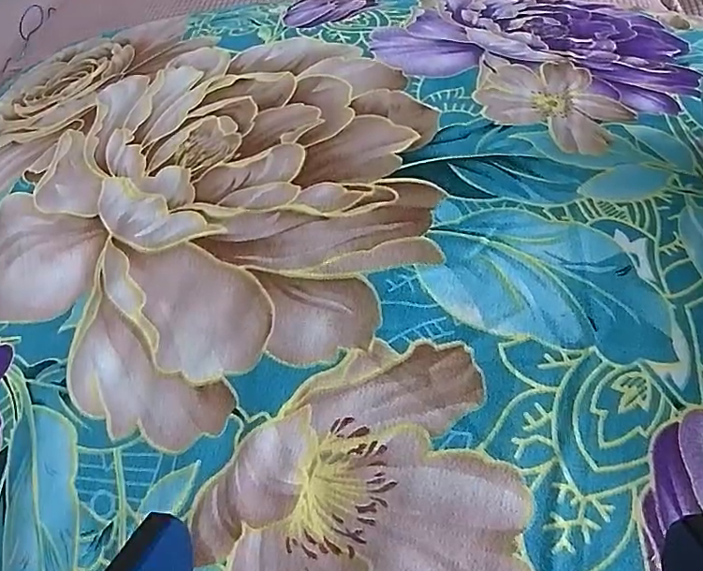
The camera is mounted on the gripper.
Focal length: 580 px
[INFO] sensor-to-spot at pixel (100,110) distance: 14.4 in.
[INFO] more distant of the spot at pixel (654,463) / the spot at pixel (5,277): The spot at pixel (5,277).
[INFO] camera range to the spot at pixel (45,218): 11.9 in.
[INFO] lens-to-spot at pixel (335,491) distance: 7.1 in.
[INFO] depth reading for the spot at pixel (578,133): 10.5 in.
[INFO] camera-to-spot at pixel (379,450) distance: 7.3 in.
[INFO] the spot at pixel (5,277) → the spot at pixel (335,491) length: 9.0 in.
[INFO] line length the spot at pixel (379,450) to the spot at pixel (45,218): 9.5 in.
